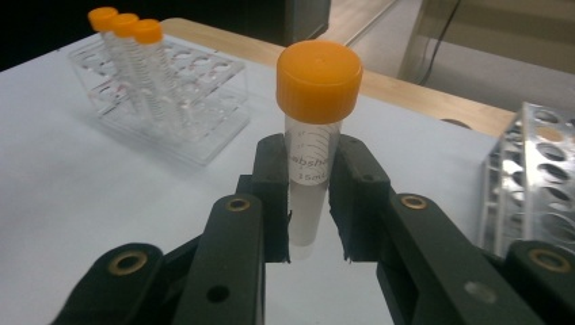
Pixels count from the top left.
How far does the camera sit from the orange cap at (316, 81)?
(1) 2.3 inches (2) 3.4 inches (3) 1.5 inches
(1) 2.3 inches
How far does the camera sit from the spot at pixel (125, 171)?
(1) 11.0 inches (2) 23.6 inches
(1) 11.0 inches
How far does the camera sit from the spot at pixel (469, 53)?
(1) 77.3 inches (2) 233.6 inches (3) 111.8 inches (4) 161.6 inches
(1) 77.3 inches
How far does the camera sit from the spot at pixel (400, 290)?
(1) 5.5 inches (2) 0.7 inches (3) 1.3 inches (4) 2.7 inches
(4) 2.7 inches
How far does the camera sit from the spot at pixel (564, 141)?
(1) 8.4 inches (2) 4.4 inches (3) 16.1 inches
(1) 8.4 inches
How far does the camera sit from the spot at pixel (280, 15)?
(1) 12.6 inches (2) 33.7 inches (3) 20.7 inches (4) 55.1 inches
(4) 55.1 inches
